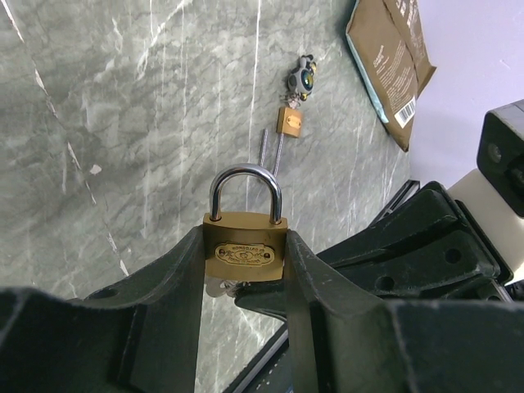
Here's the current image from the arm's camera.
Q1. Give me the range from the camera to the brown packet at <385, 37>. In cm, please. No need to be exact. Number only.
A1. 42

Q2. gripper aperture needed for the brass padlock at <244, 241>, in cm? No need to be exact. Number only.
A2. 4

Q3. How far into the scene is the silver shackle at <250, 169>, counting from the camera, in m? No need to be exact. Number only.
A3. 0.13

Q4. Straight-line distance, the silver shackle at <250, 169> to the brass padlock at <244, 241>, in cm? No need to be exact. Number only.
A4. 3

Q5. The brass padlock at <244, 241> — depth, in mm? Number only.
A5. 139

